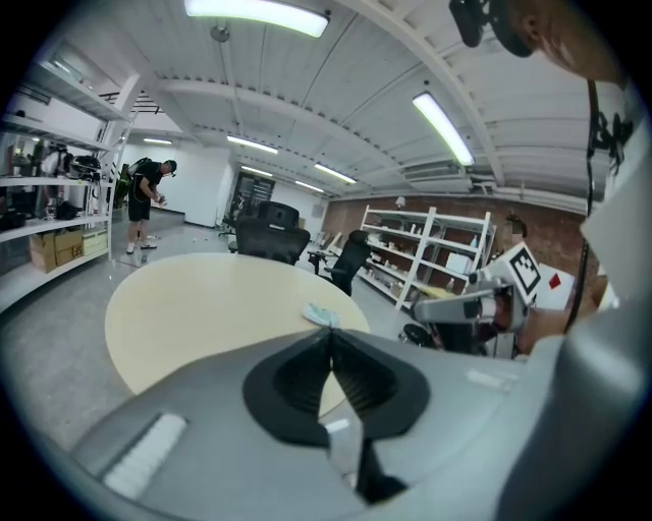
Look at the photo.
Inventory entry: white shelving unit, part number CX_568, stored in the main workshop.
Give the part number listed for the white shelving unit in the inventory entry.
The part number listed for the white shelving unit is CX_568.
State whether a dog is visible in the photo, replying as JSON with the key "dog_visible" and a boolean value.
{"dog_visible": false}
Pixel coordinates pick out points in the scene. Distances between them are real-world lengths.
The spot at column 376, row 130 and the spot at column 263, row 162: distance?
about 4.16 metres
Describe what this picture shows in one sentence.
A fisheye view over a gripper shows a workshop-like room with a pale round-edged table, black office chairs, white shelving units and a few people.
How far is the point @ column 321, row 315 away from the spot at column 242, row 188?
about 5.78 metres
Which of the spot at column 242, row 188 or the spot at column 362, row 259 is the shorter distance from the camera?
the spot at column 362, row 259
